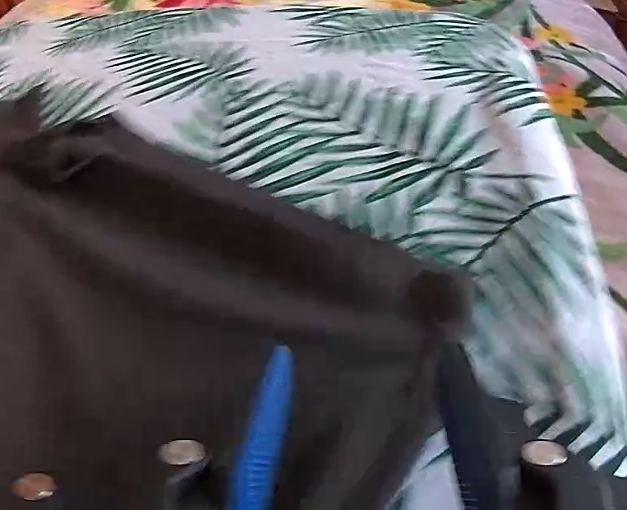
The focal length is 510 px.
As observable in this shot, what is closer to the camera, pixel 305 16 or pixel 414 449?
pixel 414 449

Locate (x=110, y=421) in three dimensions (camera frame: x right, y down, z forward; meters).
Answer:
(-0.064, 0.052, 0.148)

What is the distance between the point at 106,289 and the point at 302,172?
9.9 centimetres

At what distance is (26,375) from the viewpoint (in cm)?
15.6

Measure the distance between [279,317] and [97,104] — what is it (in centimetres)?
18.9

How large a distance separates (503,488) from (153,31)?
0.366 metres

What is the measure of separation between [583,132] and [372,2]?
54.3 centimetres

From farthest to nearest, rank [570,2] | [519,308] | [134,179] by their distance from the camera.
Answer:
[570,2]
[134,179]
[519,308]

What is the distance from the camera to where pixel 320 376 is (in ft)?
0.521

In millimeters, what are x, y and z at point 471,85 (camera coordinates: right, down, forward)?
(88, -95, 271)

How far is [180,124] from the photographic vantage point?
258 millimetres

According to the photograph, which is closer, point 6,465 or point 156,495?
point 156,495

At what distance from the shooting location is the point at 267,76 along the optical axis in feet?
0.937

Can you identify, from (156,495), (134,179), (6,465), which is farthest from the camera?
(134,179)

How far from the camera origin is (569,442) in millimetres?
137

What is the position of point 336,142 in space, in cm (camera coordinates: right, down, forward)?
(1.1, -5.3, 24.1)

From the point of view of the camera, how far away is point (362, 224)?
8.06 inches

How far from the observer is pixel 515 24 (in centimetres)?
94.4

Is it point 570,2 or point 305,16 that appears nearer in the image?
point 305,16

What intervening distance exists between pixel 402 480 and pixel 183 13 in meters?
0.357

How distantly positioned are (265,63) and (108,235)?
0.153 m

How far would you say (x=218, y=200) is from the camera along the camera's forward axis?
0.202 meters

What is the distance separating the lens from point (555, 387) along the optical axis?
152 millimetres
